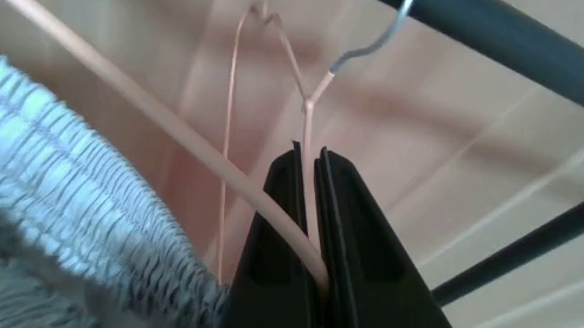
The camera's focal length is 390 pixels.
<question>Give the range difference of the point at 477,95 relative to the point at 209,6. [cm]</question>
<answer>With the point at 209,6 set to zero depth, the point at 477,95 sits at 9.0 cm.</answer>
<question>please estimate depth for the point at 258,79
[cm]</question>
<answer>The camera's distance to the point at 258,79 comes out to 43.3 cm.</answer>
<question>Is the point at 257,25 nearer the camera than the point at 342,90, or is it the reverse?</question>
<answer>Comparing the point at 257,25 with the point at 342,90, the nearer to the camera is the point at 257,25.</answer>
